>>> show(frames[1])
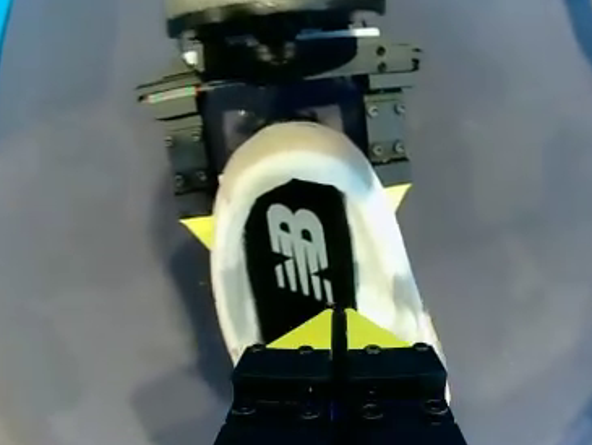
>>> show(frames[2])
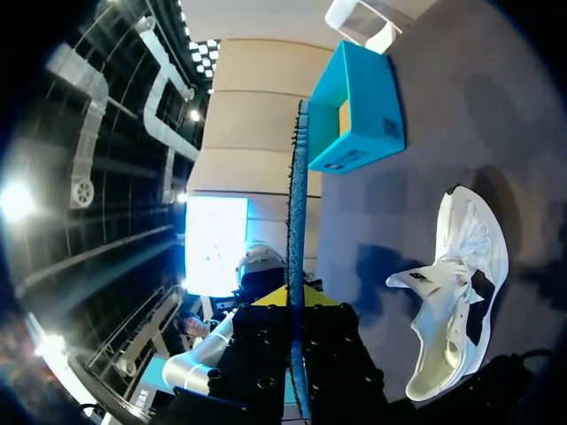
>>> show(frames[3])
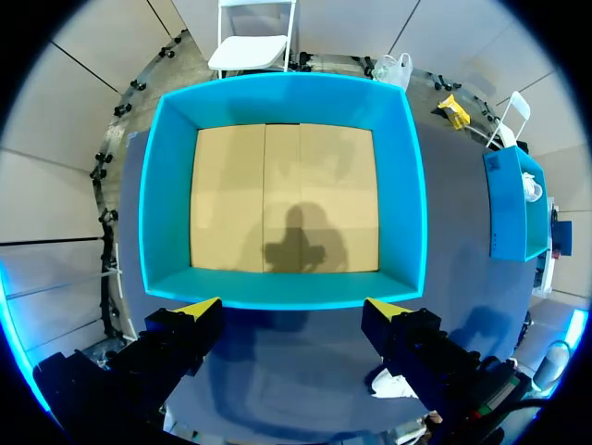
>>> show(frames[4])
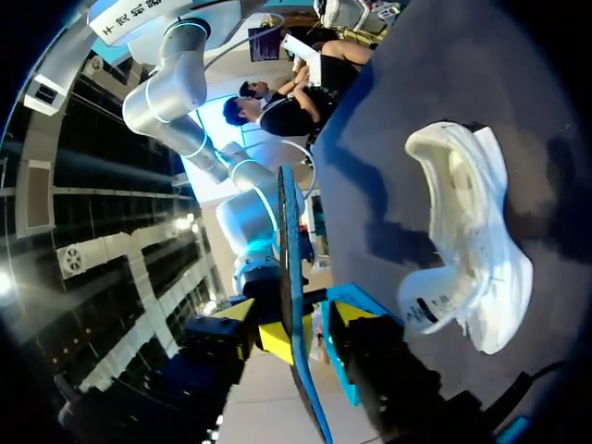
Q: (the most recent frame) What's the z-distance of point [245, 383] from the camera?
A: about 167.7 cm
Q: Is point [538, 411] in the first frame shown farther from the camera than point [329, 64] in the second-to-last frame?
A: no
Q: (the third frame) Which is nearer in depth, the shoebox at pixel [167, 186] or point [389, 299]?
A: point [389, 299]
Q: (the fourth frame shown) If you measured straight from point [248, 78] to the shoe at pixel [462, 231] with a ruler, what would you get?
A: about 263.8 cm
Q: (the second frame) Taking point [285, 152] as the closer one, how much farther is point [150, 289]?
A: about 167.9 cm
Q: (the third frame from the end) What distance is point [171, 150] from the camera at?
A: about 453.8 cm
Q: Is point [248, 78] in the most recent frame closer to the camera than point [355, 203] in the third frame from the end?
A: no
